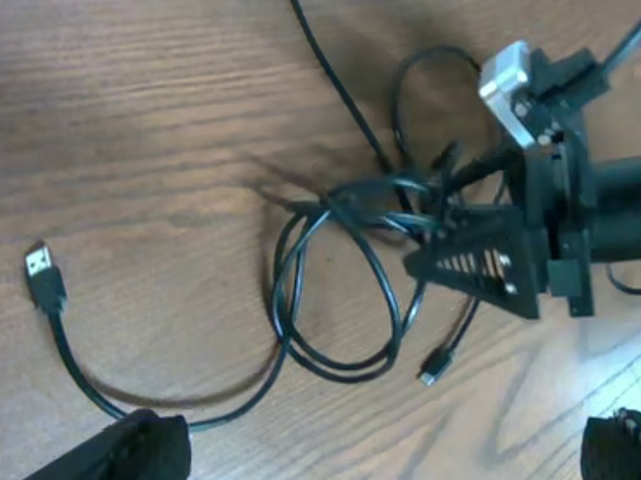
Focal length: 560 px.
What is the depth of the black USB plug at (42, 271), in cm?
28.4
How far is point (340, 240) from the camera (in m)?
0.379
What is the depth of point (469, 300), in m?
0.430
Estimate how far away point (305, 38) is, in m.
0.406
